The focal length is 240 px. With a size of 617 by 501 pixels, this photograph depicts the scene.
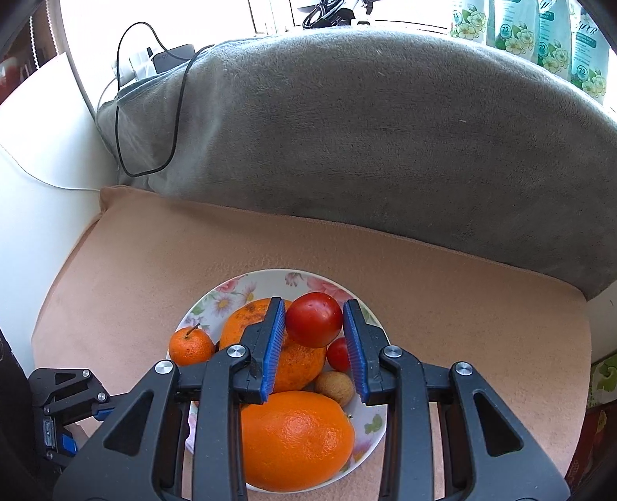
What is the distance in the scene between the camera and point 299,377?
132mm

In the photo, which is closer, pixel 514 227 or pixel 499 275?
pixel 514 227

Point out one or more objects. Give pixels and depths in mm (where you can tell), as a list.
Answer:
- brown nut-like fruit [334,387]: 136 mm
- grey cushion [369,135]: 142 mm
- black cable [117,128]
- red tomato [314,319]: 115 mm
- plate [271,281]: 198 mm
- white wall [36,174]

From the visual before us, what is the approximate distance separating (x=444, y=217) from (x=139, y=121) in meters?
0.344

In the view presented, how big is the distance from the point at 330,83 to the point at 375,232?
0.144m

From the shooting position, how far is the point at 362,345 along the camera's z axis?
0.084 meters

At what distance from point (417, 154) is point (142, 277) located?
0.330m

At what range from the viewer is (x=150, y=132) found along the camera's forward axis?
0.720 ft

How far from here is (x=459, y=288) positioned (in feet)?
0.592

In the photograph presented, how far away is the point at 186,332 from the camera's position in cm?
15.8

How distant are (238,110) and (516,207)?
0.224 metres

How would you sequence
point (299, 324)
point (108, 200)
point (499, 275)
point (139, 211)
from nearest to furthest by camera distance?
point (299, 324) → point (499, 275) → point (139, 211) → point (108, 200)

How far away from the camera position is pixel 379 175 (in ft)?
0.545

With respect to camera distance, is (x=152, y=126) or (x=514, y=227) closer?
(x=514, y=227)

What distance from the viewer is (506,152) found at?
0.104 meters

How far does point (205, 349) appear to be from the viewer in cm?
15.4

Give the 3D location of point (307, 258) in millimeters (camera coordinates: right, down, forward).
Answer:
(-1, 7, 229)

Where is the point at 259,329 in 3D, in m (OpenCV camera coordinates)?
(-0.020, 0.032, 0.093)
